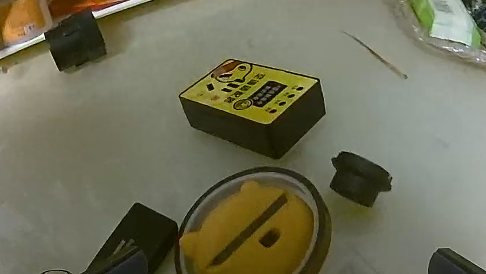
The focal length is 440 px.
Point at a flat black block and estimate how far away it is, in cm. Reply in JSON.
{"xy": [147, 224], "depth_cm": 24.2}
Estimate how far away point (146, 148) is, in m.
0.30
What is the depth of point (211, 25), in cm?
39.0
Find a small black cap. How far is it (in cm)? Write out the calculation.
Location: (361, 177)
Edge pixels: (333, 167), (383, 192)
Size in pixels = sqrt((383 - 333)^2 + (192 - 167)^2) = 56 px
Actual size: about 3.4 cm
Distance = focal length * actual size / size in pixels = 440 * 3.4 / 56 = 26.7 cm
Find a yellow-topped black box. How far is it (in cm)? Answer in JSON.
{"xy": [254, 107], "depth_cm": 26.4}
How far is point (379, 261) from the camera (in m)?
0.25
